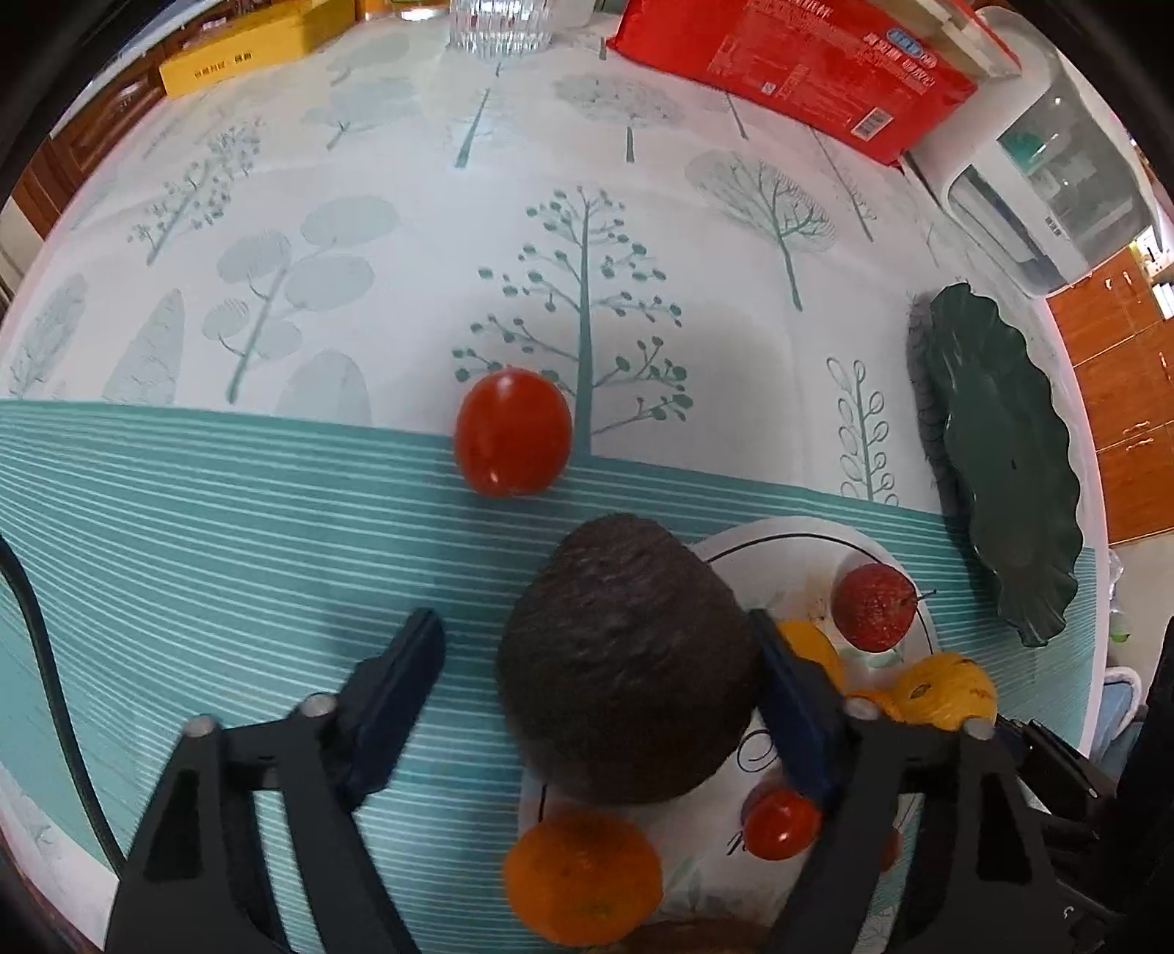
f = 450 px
Q1. Report x, y, z in cm for the avocado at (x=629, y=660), relative to the camera, with axes x right, y down, z forward.
A1. (0.9, 3.1, 8.2)

